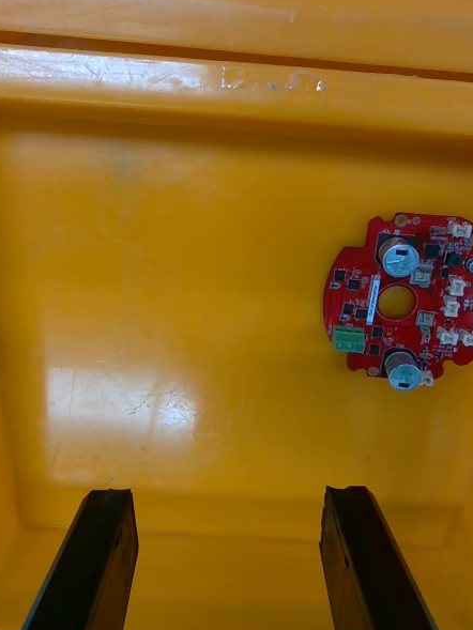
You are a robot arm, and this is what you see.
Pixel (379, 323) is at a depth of 22.3 centimetres.
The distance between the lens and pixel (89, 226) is 20.8 centimetres.
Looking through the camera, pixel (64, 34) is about 11.9 centimetres away.
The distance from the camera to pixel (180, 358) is 23.9 centimetres.
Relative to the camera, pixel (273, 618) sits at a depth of 25.7 centimetres.
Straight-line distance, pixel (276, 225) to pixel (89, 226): 9.3 centimetres.
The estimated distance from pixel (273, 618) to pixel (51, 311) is 22.4 centimetres.
